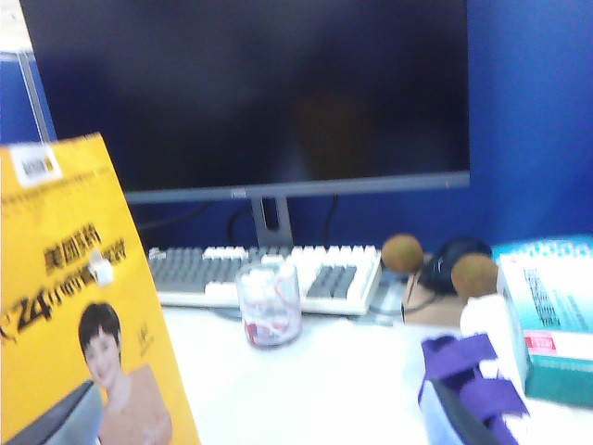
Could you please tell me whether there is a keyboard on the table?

Yes, there is.

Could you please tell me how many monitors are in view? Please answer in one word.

One

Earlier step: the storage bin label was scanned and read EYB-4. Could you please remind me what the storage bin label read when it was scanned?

The storage bin label read EYB-4.

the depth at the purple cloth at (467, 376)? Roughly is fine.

14 inches.

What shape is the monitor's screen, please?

The monitor's screen is rectangular.

